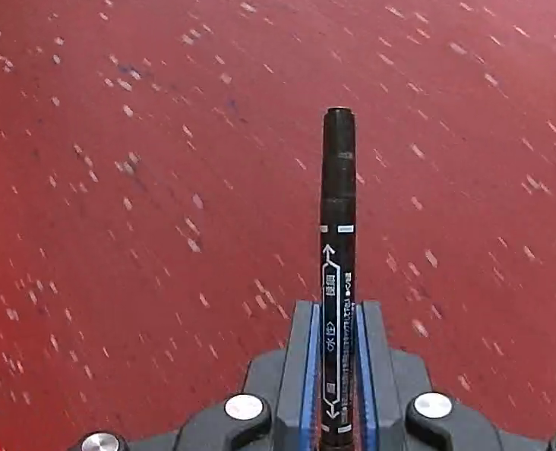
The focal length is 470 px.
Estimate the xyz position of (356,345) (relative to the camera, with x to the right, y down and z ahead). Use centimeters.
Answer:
(1.8, 2.8, 10.6)

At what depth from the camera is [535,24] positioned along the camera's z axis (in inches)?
9.43

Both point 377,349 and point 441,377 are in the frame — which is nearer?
point 377,349

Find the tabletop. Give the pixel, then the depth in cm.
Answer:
[208,1], 23.0 cm

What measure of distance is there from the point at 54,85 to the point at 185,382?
0.167 m

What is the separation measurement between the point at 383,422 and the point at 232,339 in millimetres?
149

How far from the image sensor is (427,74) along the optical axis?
0.233 metres

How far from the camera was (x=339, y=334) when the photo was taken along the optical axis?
0.375 feet

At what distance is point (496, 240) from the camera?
0.229 metres

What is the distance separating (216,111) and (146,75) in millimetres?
43

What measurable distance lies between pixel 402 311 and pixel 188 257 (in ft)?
0.353

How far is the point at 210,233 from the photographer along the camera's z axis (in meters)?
0.222

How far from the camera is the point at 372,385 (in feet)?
0.292

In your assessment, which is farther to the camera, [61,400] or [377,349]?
[61,400]

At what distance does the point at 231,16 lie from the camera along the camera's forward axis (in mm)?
230

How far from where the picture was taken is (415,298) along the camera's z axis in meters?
0.225

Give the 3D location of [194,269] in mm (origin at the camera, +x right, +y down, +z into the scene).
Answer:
(-40, 21, 221)
